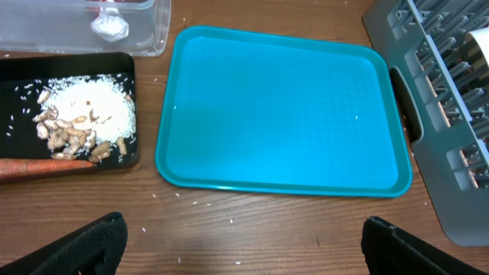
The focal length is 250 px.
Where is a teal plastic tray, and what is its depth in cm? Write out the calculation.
Position in the image: (280, 125)
Opposite edges: (163, 104), (399, 121)
Size in the image = √((399 − 163)² + (121 − 104)²) = 237 px
Physical size ≈ 41.0 cm
Distance = focal length × physical size / size in the image = 250 × 41.0 / 237 = 43.2 cm
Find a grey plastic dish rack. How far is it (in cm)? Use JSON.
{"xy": [418, 29], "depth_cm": 42.3}
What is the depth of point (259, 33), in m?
0.470
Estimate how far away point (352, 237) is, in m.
0.370
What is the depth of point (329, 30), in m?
0.525
